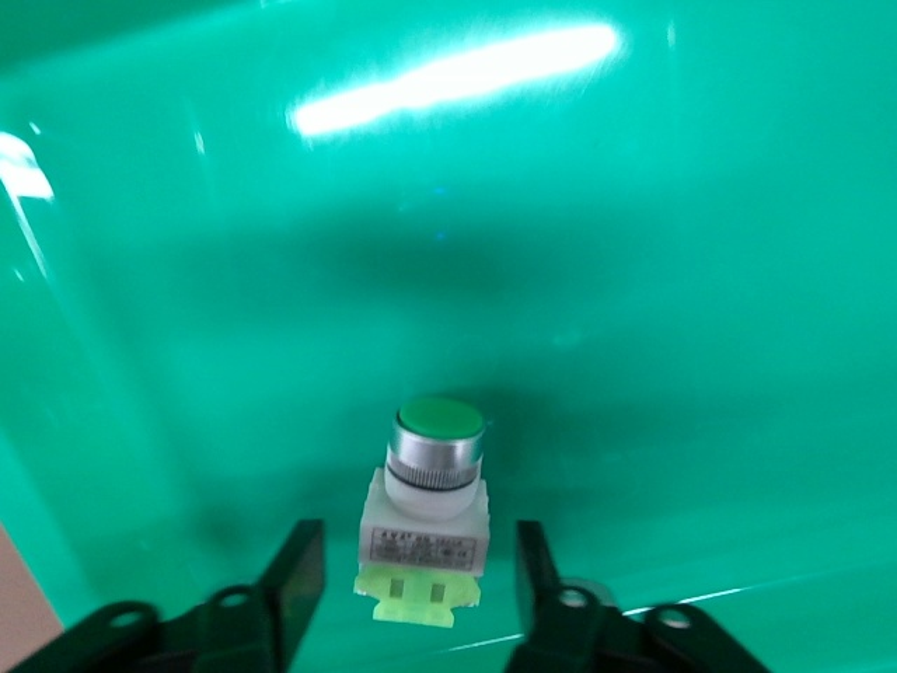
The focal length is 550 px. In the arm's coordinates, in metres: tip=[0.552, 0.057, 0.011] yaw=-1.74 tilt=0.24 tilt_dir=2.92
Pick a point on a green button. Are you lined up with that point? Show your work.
Green button: at (436, 494)
Where the gripper would land: (418, 548)
Error right in the picture ≈ 0.007 m
Error up in the picture ≈ 0.026 m
Picture right, in the arm's axes = (cos(yaw), sin(yaw)) = (cos(-1.74), sin(-1.74)) = (-0.168, -0.986)
Picture up, in the arm's axes = (-sin(yaw), cos(yaw)) = (0.986, -0.168)
Move = error right · picture right + error up · picture up = 0.007 · (-0.168, -0.986) + 0.026 · (0.986, -0.168) = (0.024, -0.011) m
Target = tip + move = (0.552, 0.057) + (0.024, -0.011) = (0.576, 0.046) m
Distance to move = √(0.024² + (-0.011)²) = 0.026 m
Lined up (within 0.02 m)? 0.026 ≥ 0.02, so no
